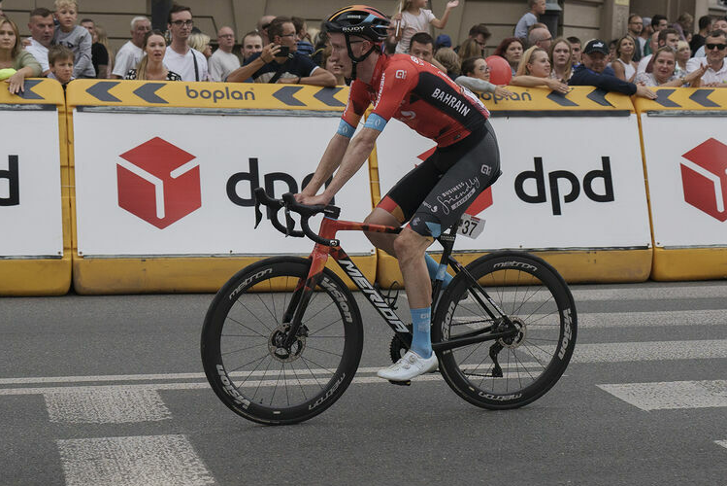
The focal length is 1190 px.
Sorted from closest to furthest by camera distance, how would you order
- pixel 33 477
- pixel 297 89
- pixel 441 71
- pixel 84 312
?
pixel 33 477, pixel 441 71, pixel 84 312, pixel 297 89

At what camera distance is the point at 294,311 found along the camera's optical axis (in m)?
5.50

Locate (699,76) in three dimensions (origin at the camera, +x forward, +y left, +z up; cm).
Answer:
(1112, -310, 154)

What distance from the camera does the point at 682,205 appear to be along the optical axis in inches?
397

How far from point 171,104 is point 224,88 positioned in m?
0.47

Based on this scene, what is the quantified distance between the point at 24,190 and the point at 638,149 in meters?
5.02

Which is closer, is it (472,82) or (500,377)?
(500,377)

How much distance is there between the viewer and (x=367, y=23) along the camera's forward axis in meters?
5.38

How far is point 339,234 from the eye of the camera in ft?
30.3

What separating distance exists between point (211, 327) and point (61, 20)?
680cm

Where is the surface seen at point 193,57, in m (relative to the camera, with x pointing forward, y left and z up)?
(10.87, 1.56, 1.70)

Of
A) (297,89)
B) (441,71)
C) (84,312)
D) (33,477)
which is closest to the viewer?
(33,477)

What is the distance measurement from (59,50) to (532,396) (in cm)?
501

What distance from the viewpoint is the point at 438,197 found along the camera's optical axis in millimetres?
5711

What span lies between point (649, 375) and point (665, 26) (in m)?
11.0

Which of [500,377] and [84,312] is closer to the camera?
[500,377]

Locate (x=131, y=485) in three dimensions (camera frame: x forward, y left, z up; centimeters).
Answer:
(464, 90, -94)

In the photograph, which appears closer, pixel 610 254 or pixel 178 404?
pixel 178 404

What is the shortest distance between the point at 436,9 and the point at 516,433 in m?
15.5

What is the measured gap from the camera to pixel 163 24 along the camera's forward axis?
11420 mm

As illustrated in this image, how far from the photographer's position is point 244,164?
9.28 m

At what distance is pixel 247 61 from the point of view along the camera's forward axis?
37.7 feet

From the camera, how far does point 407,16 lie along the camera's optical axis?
11195mm
